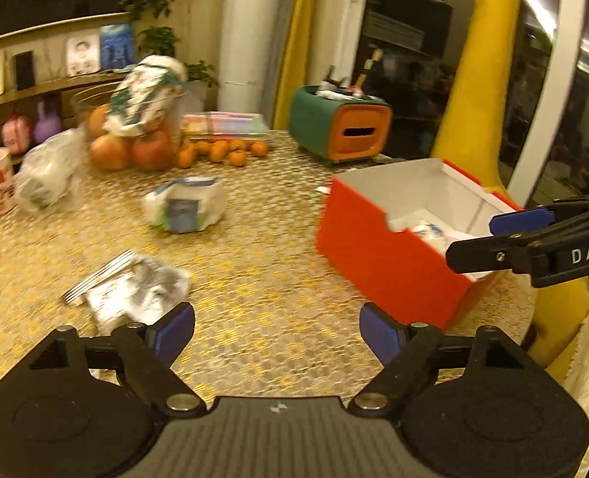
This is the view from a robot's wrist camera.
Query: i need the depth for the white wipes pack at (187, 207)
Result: Estimated at 40 cm.
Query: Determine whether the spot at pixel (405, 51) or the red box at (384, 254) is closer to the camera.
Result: The red box at (384, 254) is nearer the lens.
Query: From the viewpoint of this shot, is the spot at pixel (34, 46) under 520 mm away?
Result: No.
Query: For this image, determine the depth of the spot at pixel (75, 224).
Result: About 39 cm from the camera.
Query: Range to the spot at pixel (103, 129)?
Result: Approximately 48 cm.
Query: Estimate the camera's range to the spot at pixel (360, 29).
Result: It's roughly 140 cm from the lens.
